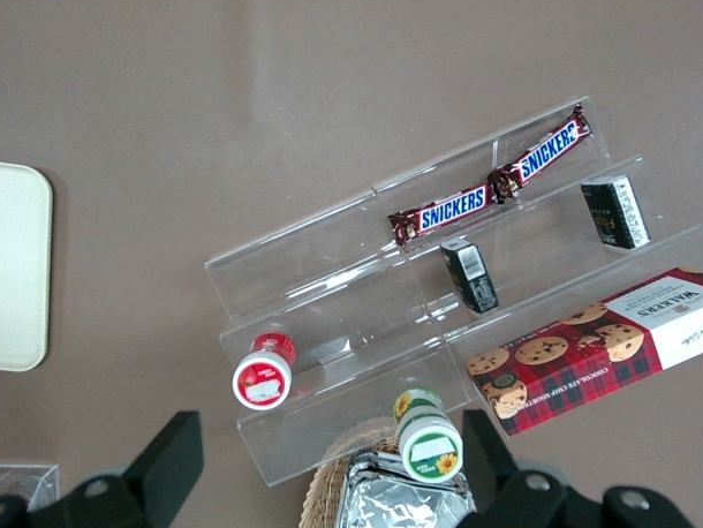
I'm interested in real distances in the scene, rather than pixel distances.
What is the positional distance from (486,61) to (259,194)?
1.049 feet

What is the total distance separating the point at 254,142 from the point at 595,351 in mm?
427

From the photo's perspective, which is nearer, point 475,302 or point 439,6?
point 475,302

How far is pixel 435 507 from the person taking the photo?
0.540 m

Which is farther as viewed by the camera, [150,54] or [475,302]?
[150,54]

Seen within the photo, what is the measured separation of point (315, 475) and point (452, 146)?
1.434 feet

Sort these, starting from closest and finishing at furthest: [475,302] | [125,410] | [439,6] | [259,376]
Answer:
[259,376], [475,302], [439,6], [125,410]

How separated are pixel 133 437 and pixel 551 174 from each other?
2.071 feet

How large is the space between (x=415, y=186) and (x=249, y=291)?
0.246m

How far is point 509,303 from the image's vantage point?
0.580m

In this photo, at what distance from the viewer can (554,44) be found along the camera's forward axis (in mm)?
547

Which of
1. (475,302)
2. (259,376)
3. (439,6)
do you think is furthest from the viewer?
(439,6)

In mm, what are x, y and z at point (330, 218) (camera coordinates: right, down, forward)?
(-26, -56, 568)

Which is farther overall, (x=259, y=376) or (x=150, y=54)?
(x=150, y=54)

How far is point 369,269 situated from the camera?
1.895ft

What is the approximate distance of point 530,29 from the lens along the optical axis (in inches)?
21.41

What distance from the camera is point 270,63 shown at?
1.781ft

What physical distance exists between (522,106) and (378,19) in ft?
0.669

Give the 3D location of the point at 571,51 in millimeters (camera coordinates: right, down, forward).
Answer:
(268, -260, 549)

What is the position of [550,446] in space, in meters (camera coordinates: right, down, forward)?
(0.270, 0.249, 0.621)

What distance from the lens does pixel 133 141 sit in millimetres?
551

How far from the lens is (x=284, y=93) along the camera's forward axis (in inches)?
21.60

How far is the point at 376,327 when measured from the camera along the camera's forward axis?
0.591 metres
